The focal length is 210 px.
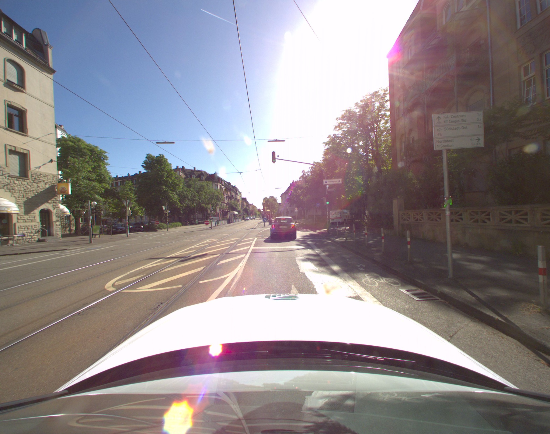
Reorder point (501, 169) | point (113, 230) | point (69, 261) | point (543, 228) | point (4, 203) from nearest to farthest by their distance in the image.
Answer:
point (543, 228), point (501, 169), point (69, 261), point (4, 203), point (113, 230)

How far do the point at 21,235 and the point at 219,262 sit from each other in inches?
735

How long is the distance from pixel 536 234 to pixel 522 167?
8.88 ft

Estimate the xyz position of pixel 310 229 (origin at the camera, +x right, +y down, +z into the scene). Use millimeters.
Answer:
(3273, 1389, 21084)

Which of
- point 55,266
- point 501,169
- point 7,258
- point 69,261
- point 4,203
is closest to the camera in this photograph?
point 501,169

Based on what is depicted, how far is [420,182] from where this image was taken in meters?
12.1

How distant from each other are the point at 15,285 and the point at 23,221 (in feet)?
55.5

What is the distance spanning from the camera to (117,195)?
33.6 m

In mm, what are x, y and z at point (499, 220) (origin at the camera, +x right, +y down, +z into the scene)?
(6830, 134, 6359)

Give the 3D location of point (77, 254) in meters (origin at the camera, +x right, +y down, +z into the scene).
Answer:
(-10.44, 2.00, 10.65)

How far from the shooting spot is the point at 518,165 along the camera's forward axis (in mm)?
7065

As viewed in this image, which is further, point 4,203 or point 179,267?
point 4,203

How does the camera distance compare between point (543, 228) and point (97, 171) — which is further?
point (97, 171)

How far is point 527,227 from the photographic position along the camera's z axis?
5619mm

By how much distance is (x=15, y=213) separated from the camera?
1529 centimetres

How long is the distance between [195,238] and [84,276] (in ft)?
33.8

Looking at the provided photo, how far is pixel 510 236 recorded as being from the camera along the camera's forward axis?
6016 mm

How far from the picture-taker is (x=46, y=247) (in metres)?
14.1

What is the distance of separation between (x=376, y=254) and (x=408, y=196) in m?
6.12

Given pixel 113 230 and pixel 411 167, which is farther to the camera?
pixel 113 230

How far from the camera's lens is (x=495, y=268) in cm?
477

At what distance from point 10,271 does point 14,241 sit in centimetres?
1193

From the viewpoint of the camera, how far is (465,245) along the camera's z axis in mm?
7348
